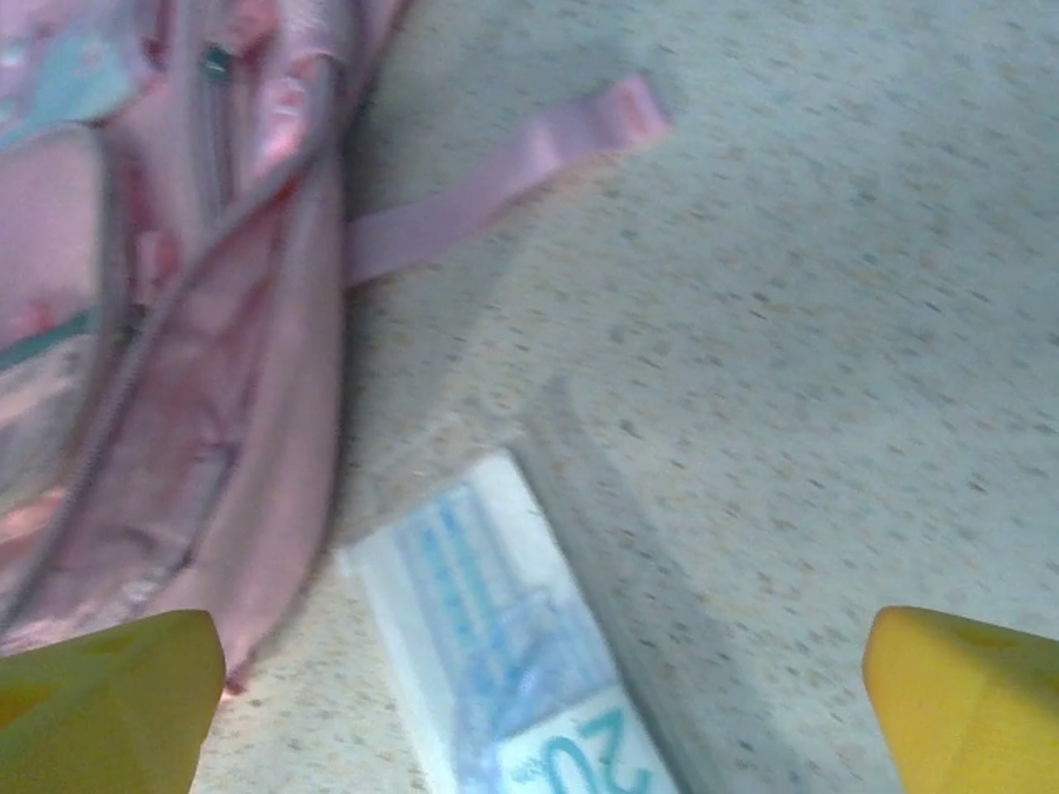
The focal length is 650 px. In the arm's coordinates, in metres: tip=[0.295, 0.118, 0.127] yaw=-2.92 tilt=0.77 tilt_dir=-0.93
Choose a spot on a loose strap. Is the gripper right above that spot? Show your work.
Loose strap: pixel (495, 167)
Going straight down, the gripper lands at: (682, 596)
Gap right in the image ≈ -0.060 m
Gap up in the image ≈ 0.159 m
Image right, in the arm's axes = (cos(yaw), sin(yaw)) = (cos(-2.92), sin(-2.92)) = (-0.976, -0.220)
Image up, in the arm's axes = (-sin(yaw), cos(yaw)) = (0.220, -0.976)
Move = gap right × image right + gap up × image up = -0.060 × (-0.976, -0.220) + 0.159 × (0.220, -0.976) = (0.094, -0.142) m
New position = tip + move = (0.295, 0.118) + (0.094, -0.142) = (0.389, -0.024) m
Length of the move = √(0.094² + (-0.142)²) = 0.170 m
Lined up (within 0.02 m)? 0.170 ≥ 0.02, so no
